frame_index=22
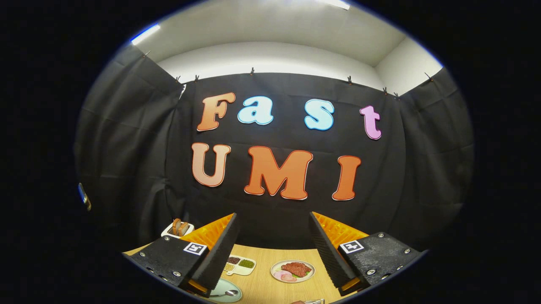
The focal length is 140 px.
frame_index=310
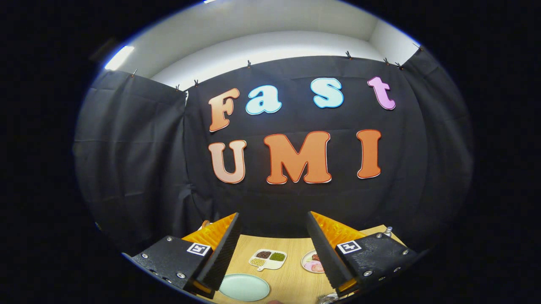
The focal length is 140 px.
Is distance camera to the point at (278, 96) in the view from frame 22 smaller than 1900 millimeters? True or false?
true
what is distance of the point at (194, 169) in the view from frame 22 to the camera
About 842 millimeters.
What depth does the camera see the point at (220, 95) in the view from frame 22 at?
880 millimeters or so.
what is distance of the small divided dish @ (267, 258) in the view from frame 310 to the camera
I'd estimate 492 millimeters.
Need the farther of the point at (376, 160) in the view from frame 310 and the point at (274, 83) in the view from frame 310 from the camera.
The point at (274, 83) in the view from frame 310, by depth.
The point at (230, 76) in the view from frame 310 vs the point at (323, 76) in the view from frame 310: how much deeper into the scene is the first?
The point at (230, 76) in the view from frame 310 is 190 millimeters farther back.
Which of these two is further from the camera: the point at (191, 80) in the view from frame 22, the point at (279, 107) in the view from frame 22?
The point at (191, 80) in the view from frame 22 is further.
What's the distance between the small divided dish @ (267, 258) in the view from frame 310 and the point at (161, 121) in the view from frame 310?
Looks like 1277 millimeters.
